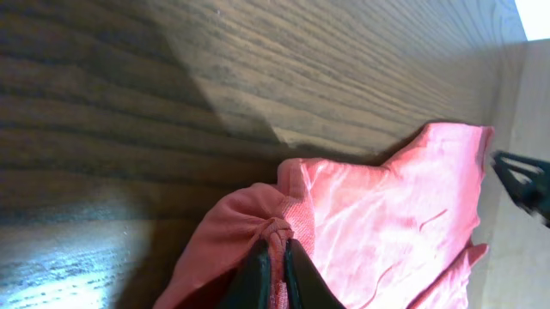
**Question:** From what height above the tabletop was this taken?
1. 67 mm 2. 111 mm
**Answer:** 2

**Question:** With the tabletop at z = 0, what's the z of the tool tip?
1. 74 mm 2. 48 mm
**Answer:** 2

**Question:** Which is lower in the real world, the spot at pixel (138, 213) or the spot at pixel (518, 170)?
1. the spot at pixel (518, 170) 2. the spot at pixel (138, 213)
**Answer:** 2

